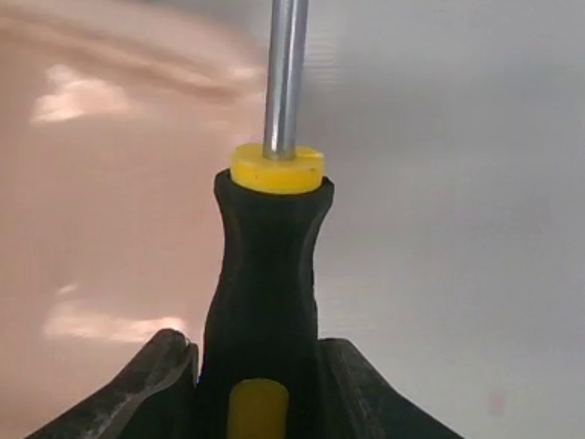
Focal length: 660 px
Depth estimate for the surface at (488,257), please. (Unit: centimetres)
about 34.7 cm
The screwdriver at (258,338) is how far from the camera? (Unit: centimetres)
about 11.6 cm
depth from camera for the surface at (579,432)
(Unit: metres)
about 0.361 m
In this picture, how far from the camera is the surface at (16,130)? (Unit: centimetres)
about 34.7 cm
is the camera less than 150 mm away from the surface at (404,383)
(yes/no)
no
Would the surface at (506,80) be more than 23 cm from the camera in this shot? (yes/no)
yes
